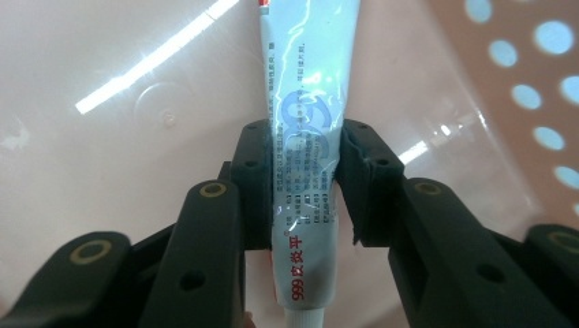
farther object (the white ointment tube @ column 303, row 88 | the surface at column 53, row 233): the surface at column 53, row 233
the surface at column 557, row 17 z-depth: 3 inches
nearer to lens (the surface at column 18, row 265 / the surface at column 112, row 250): the surface at column 112, row 250
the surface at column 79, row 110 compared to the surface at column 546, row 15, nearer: the surface at column 546, row 15
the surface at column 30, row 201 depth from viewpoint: 4 inches
